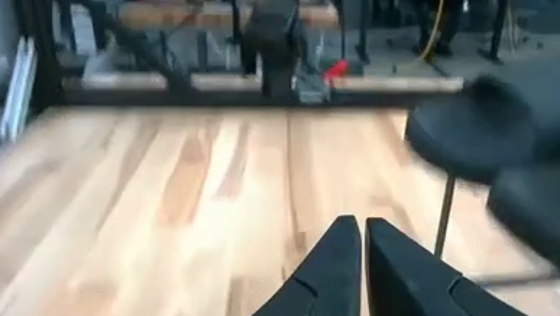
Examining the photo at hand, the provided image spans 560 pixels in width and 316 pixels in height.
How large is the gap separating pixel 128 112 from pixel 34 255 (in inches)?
14.74

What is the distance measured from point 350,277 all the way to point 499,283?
37.3 centimetres

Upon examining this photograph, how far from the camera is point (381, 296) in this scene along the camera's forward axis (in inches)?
3.54

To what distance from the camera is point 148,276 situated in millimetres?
410

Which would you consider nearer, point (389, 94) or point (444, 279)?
point (444, 279)

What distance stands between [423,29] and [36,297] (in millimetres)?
4672

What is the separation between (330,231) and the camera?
3.74 inches

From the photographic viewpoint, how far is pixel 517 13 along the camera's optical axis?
4515 mm

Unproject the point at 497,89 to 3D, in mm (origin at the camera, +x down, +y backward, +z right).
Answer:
(-37, -244, 118)

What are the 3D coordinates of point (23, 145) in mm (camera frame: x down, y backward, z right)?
(-16, -657, -336)

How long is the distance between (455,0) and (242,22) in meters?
3.455

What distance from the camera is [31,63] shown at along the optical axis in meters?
0.729

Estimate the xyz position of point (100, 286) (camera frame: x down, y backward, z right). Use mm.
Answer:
(104, -400, -145)

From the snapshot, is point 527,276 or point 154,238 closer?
point 527,276

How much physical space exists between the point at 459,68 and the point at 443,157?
14.512 feet

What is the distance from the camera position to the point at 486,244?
17.34 inches

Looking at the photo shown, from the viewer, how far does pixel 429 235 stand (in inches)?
18.01

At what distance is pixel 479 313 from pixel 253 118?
0.697m

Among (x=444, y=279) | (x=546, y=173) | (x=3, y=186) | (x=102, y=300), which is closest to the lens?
(x=444, y=279)

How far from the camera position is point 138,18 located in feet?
5.742

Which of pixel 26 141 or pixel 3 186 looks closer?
pixel 3 186

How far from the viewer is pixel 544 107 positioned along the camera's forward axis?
0.717 ft

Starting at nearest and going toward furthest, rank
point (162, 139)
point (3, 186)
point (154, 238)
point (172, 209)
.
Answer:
1. point (154, 238)
2. point (172, 209)
3. point (3, 186)
4. point (162, 139)
